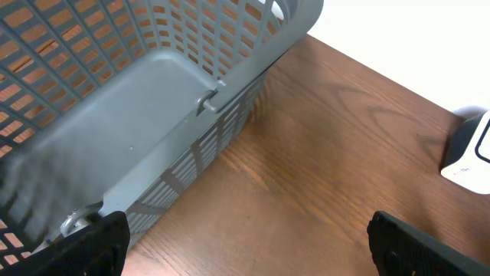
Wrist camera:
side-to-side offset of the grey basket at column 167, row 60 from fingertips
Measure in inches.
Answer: From here, 6.0 inches to the left.
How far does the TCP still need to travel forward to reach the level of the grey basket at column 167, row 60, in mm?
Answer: The grey basket at column 167, row 60 is 418 millimeters ahead.
